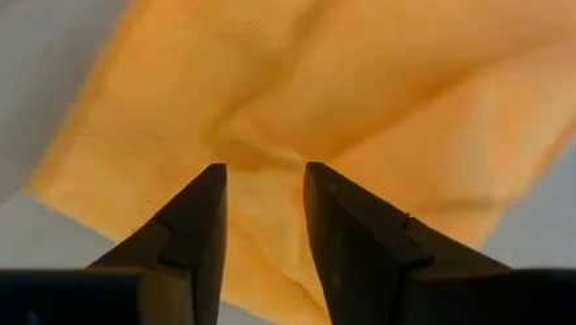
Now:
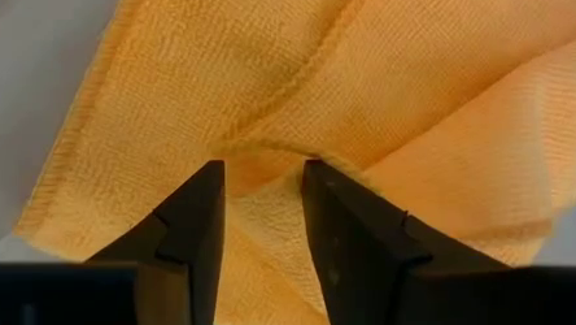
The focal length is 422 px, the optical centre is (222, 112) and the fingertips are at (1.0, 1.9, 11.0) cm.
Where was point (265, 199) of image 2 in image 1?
[252, 173]
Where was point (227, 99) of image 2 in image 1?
[220, 84]
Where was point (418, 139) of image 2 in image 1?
[385, 133]
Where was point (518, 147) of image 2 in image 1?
[474, 140]
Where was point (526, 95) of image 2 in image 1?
[480, 96]
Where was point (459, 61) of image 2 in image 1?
[425, 68]
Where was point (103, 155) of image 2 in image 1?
[109, 126]
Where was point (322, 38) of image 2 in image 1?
[303, 36]
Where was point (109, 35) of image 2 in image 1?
[121, 25]
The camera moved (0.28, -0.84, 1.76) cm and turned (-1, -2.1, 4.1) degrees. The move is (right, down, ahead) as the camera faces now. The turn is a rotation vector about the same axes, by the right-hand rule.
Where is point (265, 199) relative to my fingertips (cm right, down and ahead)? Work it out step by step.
Same point in image 1: (252, 173)
Lens distortion: small
With the camera's turn undone = (252, 173) rotated by (1, 2.1, -4.1) degrees = (272, 163)
Disparity in y = 163 − 199 = -36 px
Pixels from centre = 163 − 112 = 51 px
Depth = (focal length × move down − pixels from centre × move ahead) / disparity = (422 × (-0.84) − 51 × 1.76) / (-36) = (-354.48 − 89.76) / (-36) = -444.24 / (-36) = 12.3 cm
Right of the camera = (x − centre x) × depth / focal length = (265 − 222) × 12.3 / 422 = 1.3 cm
Down from the camera = (y − centre y) × depth / focal length = (199 − 112) × 12.3 / 422 = 2.5 cm
Offset = (right, down, depth) − fingertips = (1.3, 2.5, 12.3) − (1.0, 1.9, 11.0) = (0.3, 0.6, 1.3) cm
Is that point where the fingertips would close? maybe
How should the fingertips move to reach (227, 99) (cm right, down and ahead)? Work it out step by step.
Same point in image 1: (220, 84)
Lens distortion: small
With the camera's turn undone = (220, 84) rotated by (1, 2.1, -4.1) degrees = (233, 76)
Disparity in y = 76 − 99 = -23 px
Pixels from centre = 76 − 112 = -36 px
Depth = (focal length × move down − pixels from centre × move ahead) / disparity = (422 × (-0.84) − (-36) × 1.76) / (-23) = (-354.48 − (-63.36)) / (-23) = -291.12 / (-23) = 12.7 cm
Right of the camera = (x − centre x) × depth / focal length = (227 − 222) × 12.7 / 422 = 0.2 cm
Down from the camera = (y − centre y) × depth / focal length = (99 − 112) × 12.7 / 422 = -0.4 cm
Offset = (right, down, depth) − fingertips = (0.2, -0.4, 12.7) − (1.0, 1.9, 11.0) = (-0.8, -2.3, 1.7) cm
Is that point where the fingertips would close? no
